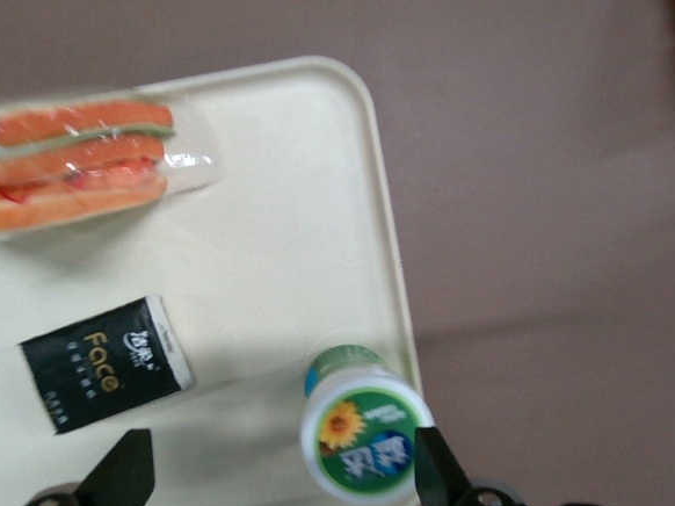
the black packet side-to-side offset relative to the gripper	Left by 0.10 m.
gripper tip distance to the tray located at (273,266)	0.12 m.
gripper advance needed to reach the black packet	0.08 m.
